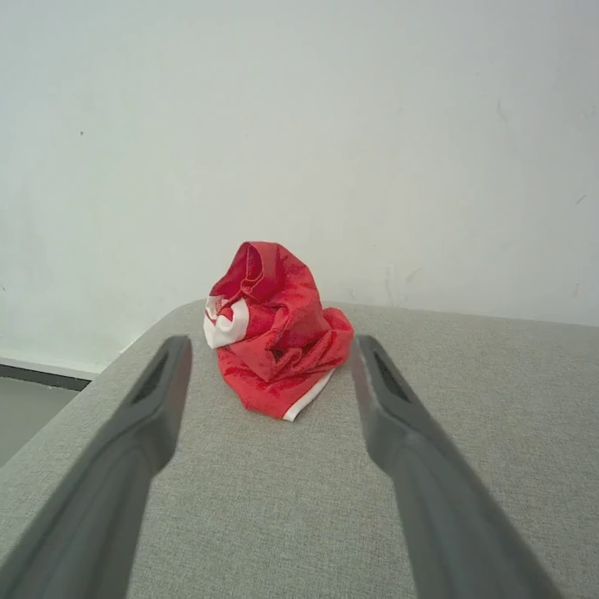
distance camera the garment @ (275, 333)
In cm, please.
The depth is 32.4 cm.
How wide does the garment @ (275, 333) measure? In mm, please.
About 139 mm, judging by the image.
